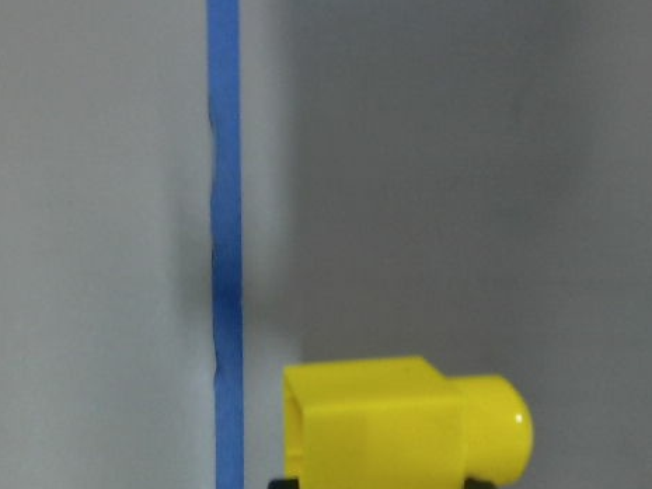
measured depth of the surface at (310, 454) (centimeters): 14.6
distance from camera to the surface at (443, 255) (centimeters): 22.2
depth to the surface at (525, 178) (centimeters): 21.9
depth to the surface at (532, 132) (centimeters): 21.7
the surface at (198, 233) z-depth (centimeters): 22.2
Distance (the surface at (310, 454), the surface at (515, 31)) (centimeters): 15.0
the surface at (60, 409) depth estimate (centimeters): 22.9
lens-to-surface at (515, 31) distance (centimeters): 21.4
